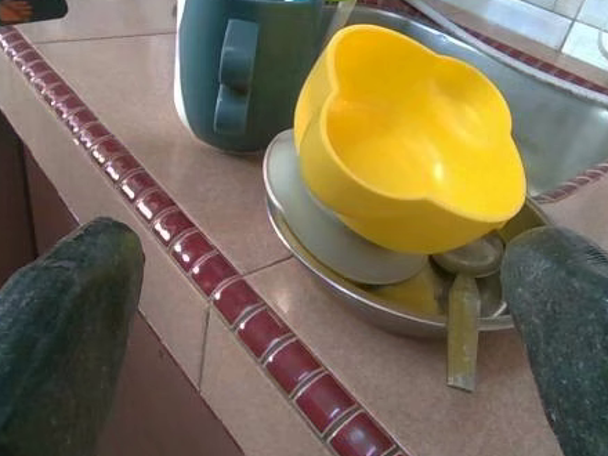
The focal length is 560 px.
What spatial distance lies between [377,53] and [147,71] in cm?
21.1

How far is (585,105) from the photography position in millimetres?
565

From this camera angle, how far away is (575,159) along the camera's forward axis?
581 mm

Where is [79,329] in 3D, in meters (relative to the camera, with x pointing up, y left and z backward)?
(-0.013, 0.029, -0.070)

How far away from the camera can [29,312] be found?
0.216 ft

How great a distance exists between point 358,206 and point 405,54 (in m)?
0.111

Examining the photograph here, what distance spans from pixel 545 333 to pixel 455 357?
11.5cm

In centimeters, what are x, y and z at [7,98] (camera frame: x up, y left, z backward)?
(10.4, 23.8, -43.3)

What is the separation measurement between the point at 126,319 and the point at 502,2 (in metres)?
0.736

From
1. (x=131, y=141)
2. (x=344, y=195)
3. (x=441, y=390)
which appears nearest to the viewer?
(x=344, y=195)

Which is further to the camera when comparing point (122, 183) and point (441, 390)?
point (122, 183)

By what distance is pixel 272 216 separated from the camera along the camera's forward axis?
9.65 inches

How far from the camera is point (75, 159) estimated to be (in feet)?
1.105

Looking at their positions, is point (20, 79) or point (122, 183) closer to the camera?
point (122, 183)

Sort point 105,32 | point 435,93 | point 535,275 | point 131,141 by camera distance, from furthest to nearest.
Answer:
point 105,32 > point 131,141 > point 435,93 > point 535,275

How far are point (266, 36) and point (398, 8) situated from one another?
499 millimetres

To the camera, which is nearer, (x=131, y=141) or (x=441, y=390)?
(x=441, y=390)

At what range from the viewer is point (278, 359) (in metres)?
0.220

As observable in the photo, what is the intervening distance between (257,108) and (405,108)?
0.078 metres

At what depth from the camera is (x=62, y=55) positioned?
1.319 ft

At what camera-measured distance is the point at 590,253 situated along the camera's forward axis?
3.27 inches

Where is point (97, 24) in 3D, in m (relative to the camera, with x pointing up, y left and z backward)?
(0.175, 0.178, -0.465)

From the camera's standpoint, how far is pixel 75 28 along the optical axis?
44.9cm
